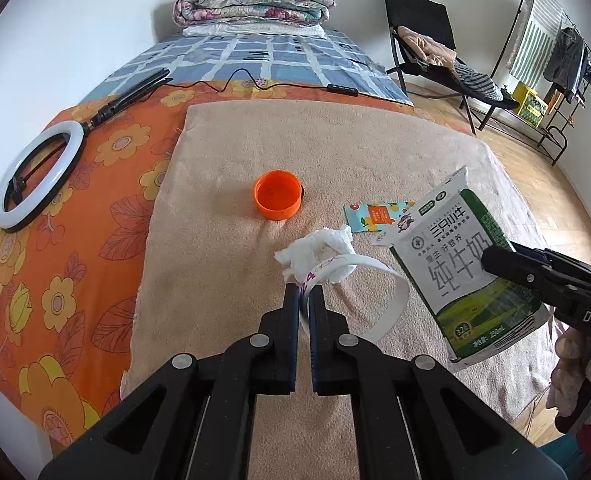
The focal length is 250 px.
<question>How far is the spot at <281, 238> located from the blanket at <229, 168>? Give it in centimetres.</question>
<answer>11.2</answer>
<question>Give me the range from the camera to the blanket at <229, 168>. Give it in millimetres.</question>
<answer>275</answer>
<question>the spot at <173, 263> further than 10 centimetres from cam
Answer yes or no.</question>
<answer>yes</answer>
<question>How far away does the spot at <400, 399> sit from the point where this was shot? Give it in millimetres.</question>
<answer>63</answer>
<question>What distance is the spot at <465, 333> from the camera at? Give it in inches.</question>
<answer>5.3</answer>
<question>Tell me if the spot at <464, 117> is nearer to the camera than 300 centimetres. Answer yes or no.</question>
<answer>yes</answer>
